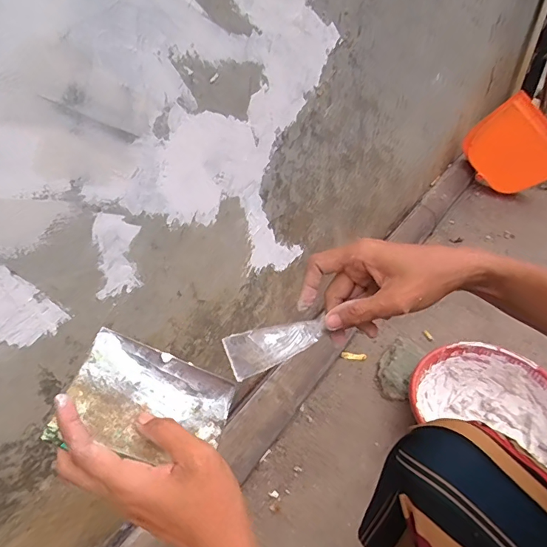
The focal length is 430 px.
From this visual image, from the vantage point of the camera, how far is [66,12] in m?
0.31

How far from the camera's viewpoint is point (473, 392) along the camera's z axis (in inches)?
32.56

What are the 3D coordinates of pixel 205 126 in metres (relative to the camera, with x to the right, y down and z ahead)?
(-0.073, -0.157, 0.463)

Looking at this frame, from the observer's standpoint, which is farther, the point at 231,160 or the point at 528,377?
the point at 528,377

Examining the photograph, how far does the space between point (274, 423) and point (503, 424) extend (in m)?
0.42

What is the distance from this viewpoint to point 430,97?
3.394ft

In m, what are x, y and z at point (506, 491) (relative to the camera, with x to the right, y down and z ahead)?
(0.208, 0.194, 0.386)

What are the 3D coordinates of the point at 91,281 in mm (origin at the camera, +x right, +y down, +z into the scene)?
(-177, 8, 419)

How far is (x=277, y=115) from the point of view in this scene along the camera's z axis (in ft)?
1.85

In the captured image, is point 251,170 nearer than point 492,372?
Yes

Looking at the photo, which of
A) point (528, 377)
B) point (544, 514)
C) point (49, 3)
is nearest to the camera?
point (49, 3)

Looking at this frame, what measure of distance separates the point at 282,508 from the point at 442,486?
393mm

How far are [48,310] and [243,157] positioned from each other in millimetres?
282

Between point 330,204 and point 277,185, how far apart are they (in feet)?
0.64

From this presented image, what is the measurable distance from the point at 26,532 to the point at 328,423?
20.15 inches

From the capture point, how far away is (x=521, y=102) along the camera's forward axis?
121.0cm

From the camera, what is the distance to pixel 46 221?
35.8 cm

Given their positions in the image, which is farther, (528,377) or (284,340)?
(528,377)

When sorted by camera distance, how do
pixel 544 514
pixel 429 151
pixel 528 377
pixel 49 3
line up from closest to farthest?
pixel 49 3
pixel 544 514
pixel 528 377
pixel 429 151

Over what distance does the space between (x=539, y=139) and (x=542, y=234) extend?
28.0 cm

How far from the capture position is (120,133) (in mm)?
383

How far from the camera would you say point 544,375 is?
2.531 ft

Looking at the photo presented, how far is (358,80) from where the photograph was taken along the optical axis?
707 mm
